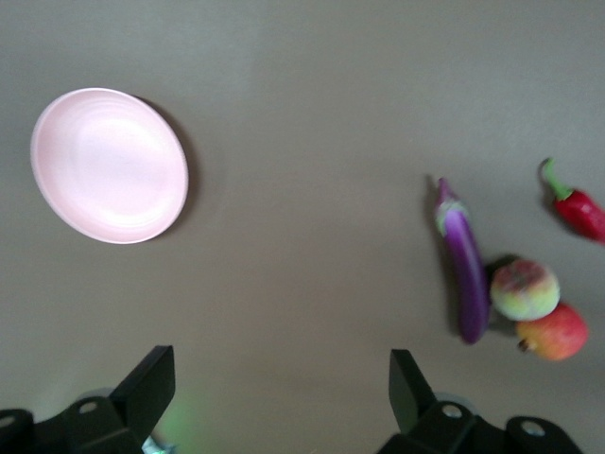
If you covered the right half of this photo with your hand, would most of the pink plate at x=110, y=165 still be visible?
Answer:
Yes
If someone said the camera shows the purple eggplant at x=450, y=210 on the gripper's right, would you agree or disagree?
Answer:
Agree
